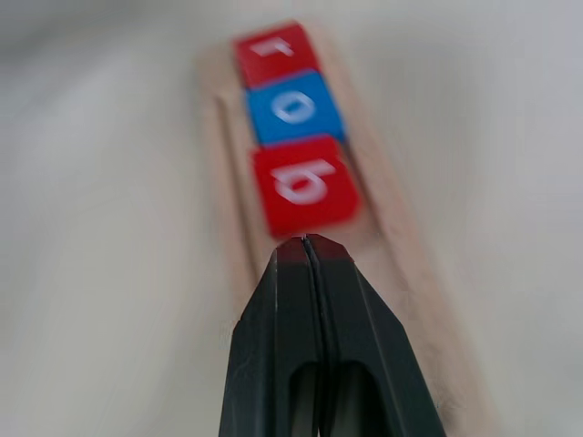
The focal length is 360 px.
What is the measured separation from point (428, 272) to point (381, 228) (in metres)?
0.02

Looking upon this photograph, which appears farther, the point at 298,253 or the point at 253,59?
the point at 253,59

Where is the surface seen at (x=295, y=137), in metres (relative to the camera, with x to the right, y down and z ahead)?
(0.003, -0.028, 0.124)

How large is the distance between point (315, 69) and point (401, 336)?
109 millimetres

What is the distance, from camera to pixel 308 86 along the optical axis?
0.14m

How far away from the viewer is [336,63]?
0.479ft

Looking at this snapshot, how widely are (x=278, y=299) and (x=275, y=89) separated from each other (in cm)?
9.5

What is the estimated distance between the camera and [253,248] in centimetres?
11.7

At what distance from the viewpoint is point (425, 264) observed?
110mm

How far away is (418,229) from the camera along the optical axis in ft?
0.39

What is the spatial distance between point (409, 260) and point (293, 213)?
38 mm

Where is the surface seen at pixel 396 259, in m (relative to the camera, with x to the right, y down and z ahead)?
(0.034, 0.013, 0.110)

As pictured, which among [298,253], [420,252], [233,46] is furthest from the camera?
[233,46]

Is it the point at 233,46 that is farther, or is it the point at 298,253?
the point at 233,46

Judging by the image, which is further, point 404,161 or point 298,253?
point 404,161

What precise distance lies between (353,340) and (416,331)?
0.05 metres

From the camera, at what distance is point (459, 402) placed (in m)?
0.09

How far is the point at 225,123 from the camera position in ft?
0.47

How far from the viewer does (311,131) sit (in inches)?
4.91

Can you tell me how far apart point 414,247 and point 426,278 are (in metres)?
0.01

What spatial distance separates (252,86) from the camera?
13.9 cm

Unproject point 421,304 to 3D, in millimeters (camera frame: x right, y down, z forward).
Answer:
(39, 25, 103)

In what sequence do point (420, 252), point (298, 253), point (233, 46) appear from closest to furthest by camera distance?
point (298, 253), point (420, 252), point (233, 46)
